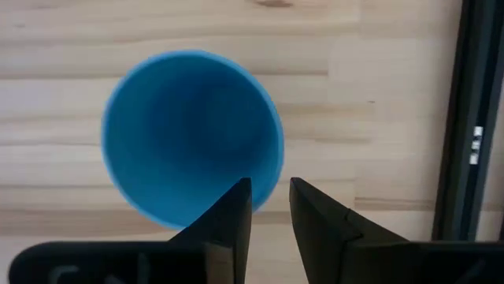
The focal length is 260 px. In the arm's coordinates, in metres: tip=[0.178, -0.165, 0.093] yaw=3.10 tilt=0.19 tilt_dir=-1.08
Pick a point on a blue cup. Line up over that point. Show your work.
Blue cup: at (193, 135)
Going straight down, the gripper lands at: (274, 184)
Gap right in the picture ≈ -0.067 m
Gap up in the picture ≈ 0.006 m
Picture right, in the arm's axes = (cos(yaw), sin(yaw)) = (cos(3.10), sin(3.10)) = (-0.999, 0.042)
Picture up, in the arm's axes = (-sin(yaw), cos(yaw)) = (-0.042, -0.999)
Move = gap right × picture right + gap up × picture up = -0.067 × (-0.999, 0.042) + 0.006 × (-0.042, -0.999) = (0.067, -0.009) m
Target = tip + move = (0.178, -0.165) + (0.067, -0.009) = (0.245, -0.174) m
Length of the move = √(0.067² + (-0.009)²) = 0.068 m
Lined up before moving (within 0.02 m)? 0.068 ≥ 0.02, so no
